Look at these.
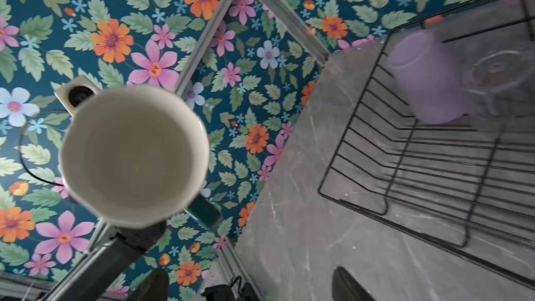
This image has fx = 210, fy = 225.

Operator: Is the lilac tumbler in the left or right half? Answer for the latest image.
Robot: Right
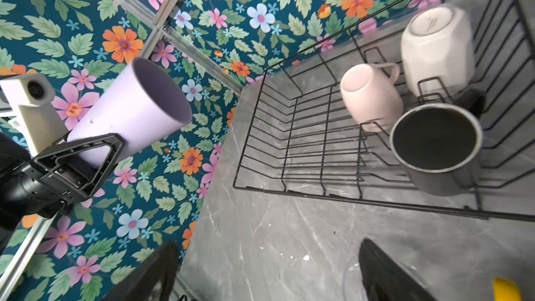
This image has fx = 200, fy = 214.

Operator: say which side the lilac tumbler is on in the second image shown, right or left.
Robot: Left
